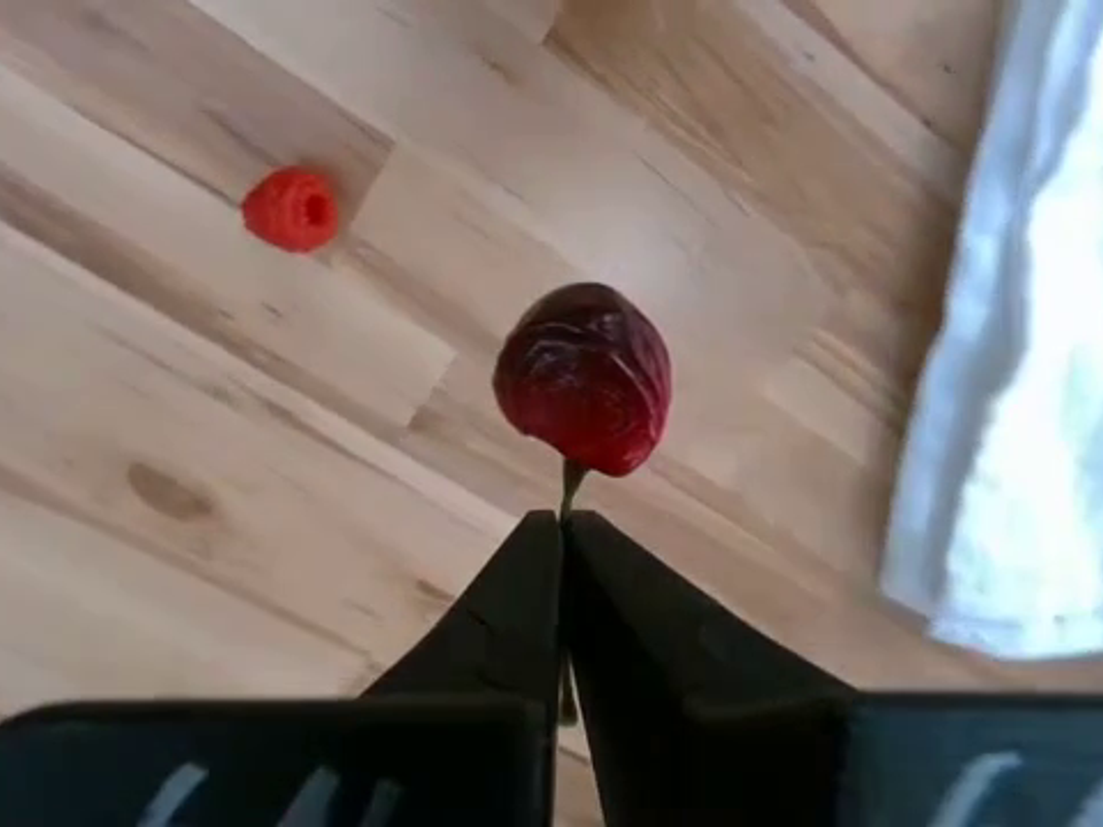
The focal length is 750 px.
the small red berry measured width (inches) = 1.0
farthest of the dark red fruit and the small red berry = small red berry
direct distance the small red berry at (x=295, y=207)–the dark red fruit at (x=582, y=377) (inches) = 5.1
